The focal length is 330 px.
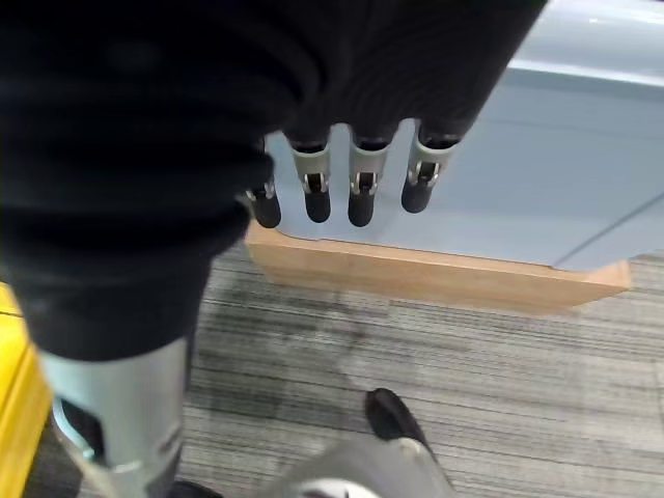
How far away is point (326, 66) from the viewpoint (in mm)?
62

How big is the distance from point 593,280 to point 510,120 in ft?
1.061

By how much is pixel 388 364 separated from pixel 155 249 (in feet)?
1.831

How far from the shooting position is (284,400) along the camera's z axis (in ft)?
1.812

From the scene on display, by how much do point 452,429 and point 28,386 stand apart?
59.0 cm

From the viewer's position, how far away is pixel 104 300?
0.181ft

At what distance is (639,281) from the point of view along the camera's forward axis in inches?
23.51

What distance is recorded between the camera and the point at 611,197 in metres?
0.240

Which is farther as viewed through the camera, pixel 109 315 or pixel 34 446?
pixel 34 446

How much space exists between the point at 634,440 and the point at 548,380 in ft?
0.504

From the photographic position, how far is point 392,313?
0.590 meters

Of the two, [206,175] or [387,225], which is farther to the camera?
[387,225]

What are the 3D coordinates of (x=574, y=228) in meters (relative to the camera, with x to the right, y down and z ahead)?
(0.233, -0.033, 0.295)

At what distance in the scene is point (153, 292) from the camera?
5.9 cm

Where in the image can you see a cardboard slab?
[435, 273]

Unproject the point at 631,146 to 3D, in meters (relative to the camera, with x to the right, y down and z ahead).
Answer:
(0.181, -0.068, 0.185)

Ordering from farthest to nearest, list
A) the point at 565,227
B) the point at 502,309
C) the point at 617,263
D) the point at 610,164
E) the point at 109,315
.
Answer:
the point at 502,309 → the point at 617,263 → the point at 565,227 → the point at 610,164 → the point at 109,315

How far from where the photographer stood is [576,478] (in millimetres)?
498
